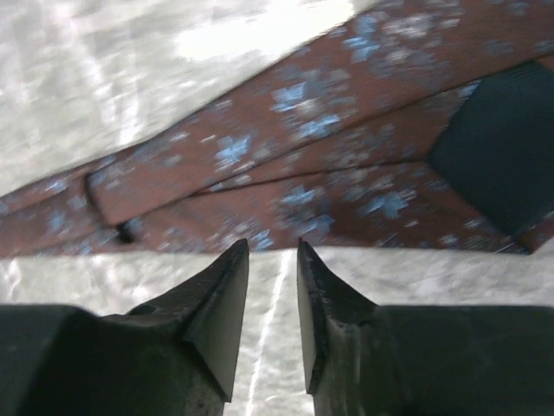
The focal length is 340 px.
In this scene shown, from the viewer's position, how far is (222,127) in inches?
6.34

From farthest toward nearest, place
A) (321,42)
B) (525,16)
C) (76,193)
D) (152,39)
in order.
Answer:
1. (76,193)
2. (152,39)
3. (321,42)
4. (525,16)

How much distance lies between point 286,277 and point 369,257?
50 mm

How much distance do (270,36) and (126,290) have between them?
0.218 meters

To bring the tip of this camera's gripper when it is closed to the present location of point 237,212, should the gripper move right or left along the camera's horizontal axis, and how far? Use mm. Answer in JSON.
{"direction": "left", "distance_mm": 19}

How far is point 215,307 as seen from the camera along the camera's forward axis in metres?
0.081

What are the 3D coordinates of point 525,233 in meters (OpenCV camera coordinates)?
(0.092, 0.010, 0.128)

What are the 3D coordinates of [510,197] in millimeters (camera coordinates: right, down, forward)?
(83, -3, 123)

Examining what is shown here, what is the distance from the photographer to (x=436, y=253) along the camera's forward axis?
149 millimetres

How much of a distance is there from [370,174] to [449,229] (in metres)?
0.039

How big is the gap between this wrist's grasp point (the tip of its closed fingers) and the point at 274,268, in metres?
0.044

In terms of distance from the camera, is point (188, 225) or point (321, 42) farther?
point (188, 225)

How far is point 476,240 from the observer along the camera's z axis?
0.137 meters

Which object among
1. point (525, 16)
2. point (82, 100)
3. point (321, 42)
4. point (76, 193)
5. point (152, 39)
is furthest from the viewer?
point (76, 193)

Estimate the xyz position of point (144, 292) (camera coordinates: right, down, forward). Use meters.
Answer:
(-0.104, 0.064, 0.253)

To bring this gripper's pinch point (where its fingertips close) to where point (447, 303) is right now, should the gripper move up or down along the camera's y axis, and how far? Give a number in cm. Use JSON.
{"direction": "down", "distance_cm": 2.7}

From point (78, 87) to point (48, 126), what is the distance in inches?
1.77

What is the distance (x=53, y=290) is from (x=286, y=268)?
0.254 metres

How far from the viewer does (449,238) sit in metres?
0.141

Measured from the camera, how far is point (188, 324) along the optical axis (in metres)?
0.063

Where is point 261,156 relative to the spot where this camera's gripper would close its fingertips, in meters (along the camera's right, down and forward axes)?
(-0.005, -0.042, 0.011)

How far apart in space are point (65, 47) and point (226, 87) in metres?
0.096

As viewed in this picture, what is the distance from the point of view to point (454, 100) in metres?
0.118

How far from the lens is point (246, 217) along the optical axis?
0.593 feet

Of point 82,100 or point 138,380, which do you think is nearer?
point 138,380

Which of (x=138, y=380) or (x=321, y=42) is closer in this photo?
(x=138, y=380)

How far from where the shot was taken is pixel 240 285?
0.121 m
